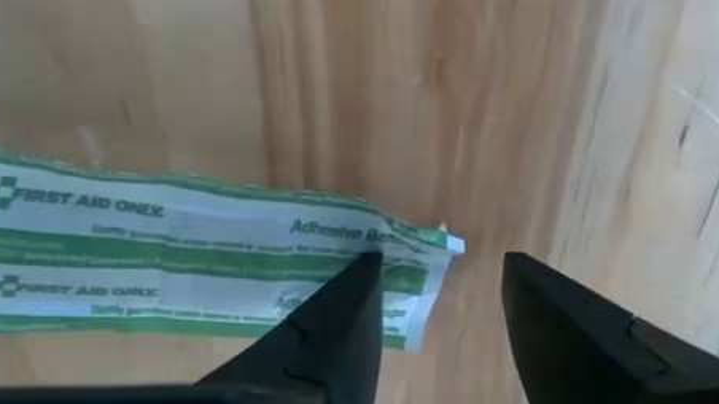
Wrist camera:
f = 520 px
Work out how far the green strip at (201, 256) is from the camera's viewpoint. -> 10.4 centimetres
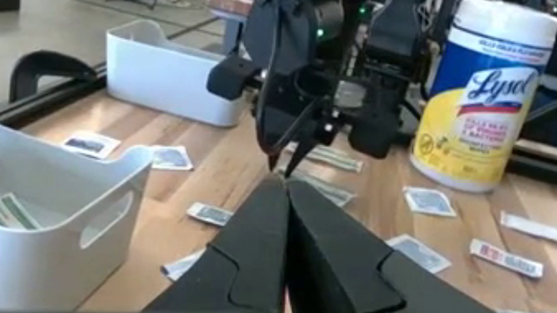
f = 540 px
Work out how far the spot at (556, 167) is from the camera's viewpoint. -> 74.9 centimetres
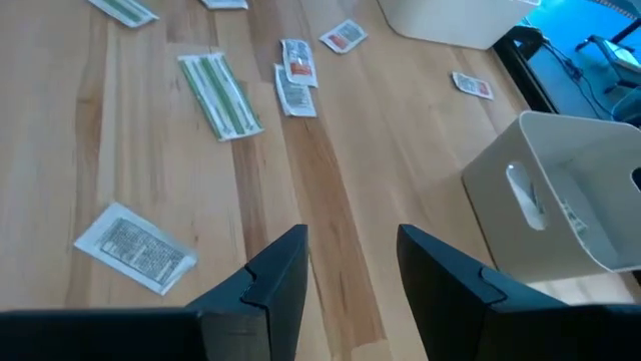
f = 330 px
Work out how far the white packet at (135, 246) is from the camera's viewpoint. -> 19.7 centimetres
